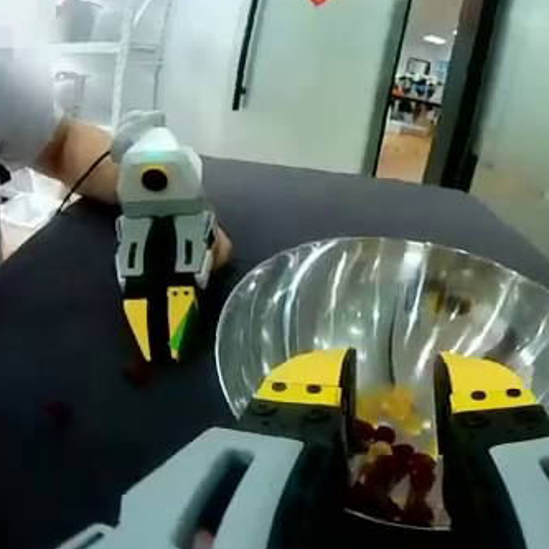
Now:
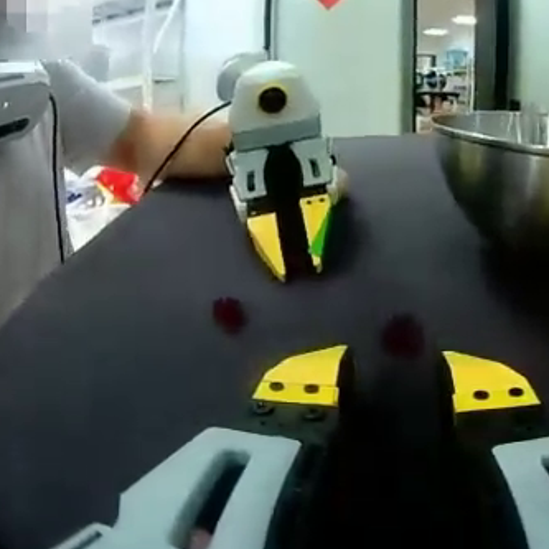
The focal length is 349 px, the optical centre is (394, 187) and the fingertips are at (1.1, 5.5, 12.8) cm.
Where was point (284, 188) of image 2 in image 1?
[158, 272]
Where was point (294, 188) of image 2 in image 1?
[166, 273]
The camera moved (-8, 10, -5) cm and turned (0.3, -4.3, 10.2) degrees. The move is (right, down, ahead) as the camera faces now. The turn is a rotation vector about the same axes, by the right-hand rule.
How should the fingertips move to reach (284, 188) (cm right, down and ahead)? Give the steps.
Match in image 1: (158, 272)
Lens distortion: too large to triangulate
Depth by eye ≈ 27.8 cm
Right of the camera ≈ -9.1 cm
Down from the camera ≈ 0.1 cm
From the fingertips = (right, down, depth) − fingertips = (-9.1, 0.1, 27.8) − (1.1, 5.5, 12.8) = (-10.2, -5.4, 15.0) cm
Is that point where the fingertips would close? no
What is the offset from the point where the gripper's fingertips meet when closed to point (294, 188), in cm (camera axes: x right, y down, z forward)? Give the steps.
Match in image 1: (166, 273)
Lens distortion: too large to triangulate
Depth by eye ≈ 27.8 cm
Right of the camera ≈ -8.2 cm
Down from the camera ≈ 0.1 cm
From the fingertips = (right, down, depth) − fingertips = (-8.2, 0.1, 27.8) − (1.1, 5.5, 12.8) = (-9.3, -5.4, 15.0) cm
Is that point where the fingertips would close? no
